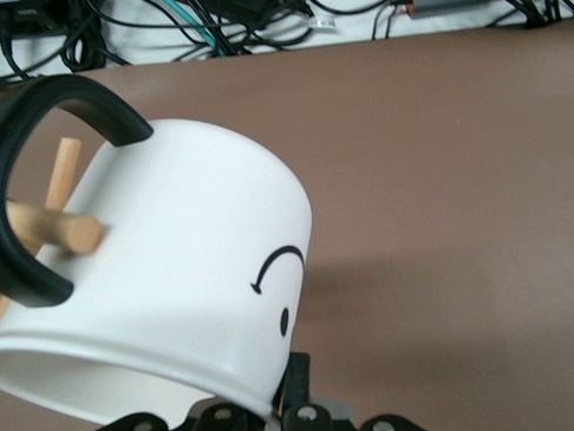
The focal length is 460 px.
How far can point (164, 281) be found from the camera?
0.121 meters

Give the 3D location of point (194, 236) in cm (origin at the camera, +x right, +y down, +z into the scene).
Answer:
(-2.6, 0.6, 13.1)

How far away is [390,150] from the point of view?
19.03 inches

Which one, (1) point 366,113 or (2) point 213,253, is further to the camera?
(1) point 366,113

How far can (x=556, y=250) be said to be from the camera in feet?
1.460

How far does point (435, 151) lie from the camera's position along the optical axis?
48.0cm

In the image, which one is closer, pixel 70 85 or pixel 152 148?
pixel 70 85

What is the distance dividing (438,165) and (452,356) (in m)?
0.192

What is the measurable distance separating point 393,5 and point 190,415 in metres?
0.535

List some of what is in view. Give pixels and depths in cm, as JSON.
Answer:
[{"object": "rack peg", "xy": [56, 226], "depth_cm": 12.0}]

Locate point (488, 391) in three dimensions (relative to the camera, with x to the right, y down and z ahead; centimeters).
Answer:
(18.7, 16.3, 41.2)

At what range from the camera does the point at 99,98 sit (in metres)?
0.132

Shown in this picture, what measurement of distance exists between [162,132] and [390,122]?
0.379 meters

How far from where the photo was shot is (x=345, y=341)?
43.2 cm

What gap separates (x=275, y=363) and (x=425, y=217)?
0.360 metres

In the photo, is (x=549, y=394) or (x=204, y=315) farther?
(x=549, y=394)

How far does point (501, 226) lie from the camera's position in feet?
1.493

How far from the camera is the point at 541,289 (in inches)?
17.13
